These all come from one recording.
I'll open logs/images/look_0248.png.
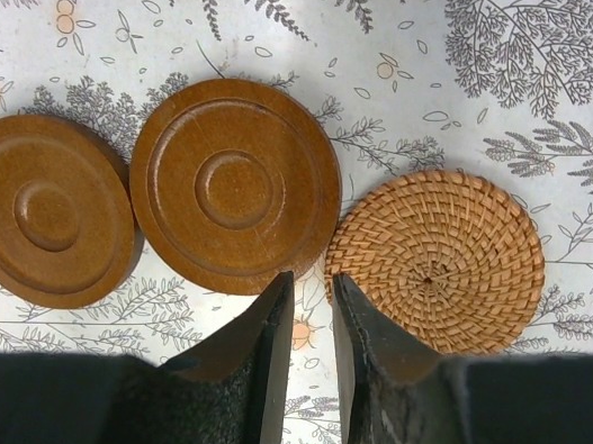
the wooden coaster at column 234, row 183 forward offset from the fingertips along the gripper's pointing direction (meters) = 0.08
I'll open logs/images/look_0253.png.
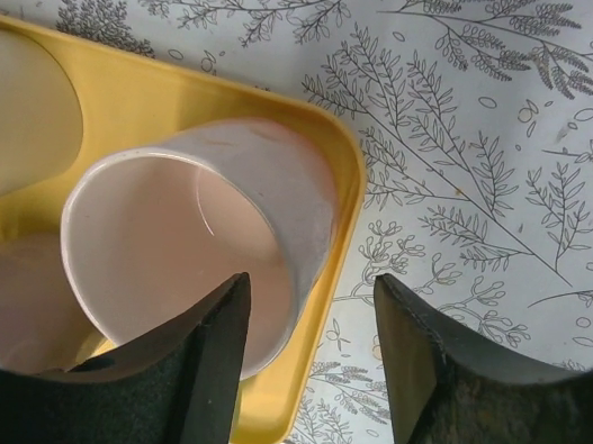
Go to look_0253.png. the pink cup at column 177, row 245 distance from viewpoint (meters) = 0.20
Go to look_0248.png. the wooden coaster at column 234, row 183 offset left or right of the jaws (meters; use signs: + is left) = 0.04
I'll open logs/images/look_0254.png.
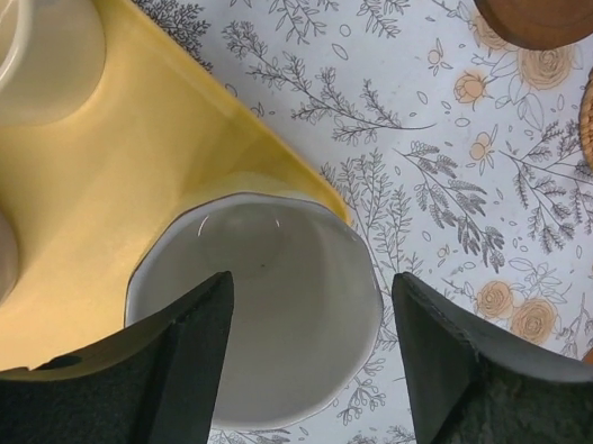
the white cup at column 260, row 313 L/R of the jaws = left
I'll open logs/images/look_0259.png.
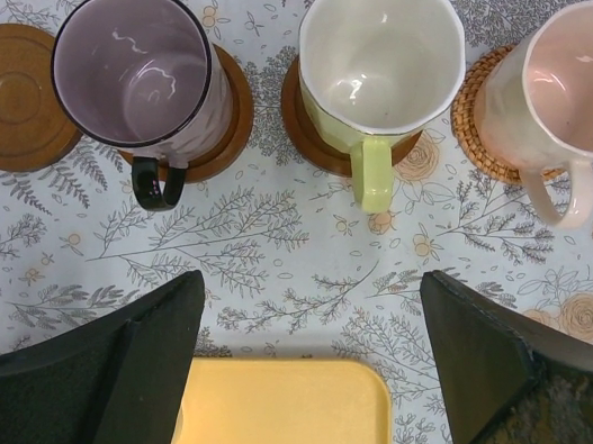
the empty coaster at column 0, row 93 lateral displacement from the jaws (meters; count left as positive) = 0.24
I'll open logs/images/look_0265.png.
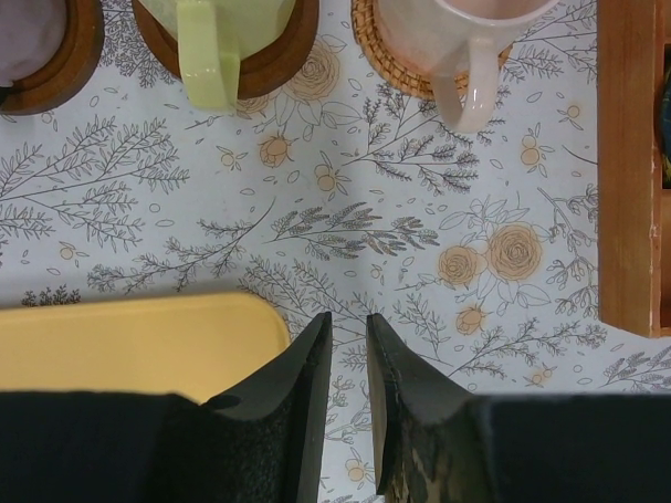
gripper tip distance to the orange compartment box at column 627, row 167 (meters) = 0.23
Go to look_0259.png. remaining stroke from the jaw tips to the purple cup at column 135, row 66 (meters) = 0.20
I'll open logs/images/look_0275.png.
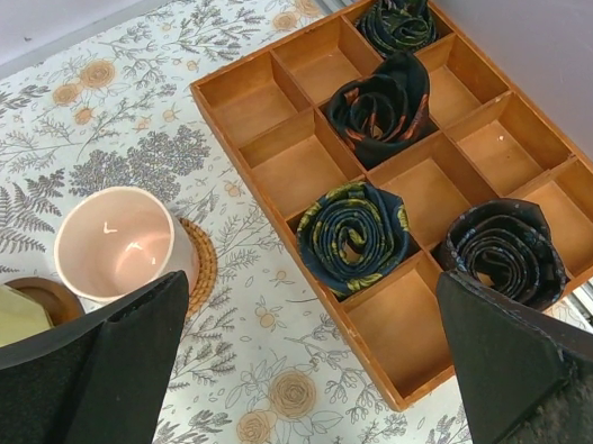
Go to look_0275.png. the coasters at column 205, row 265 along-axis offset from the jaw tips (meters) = 0.15
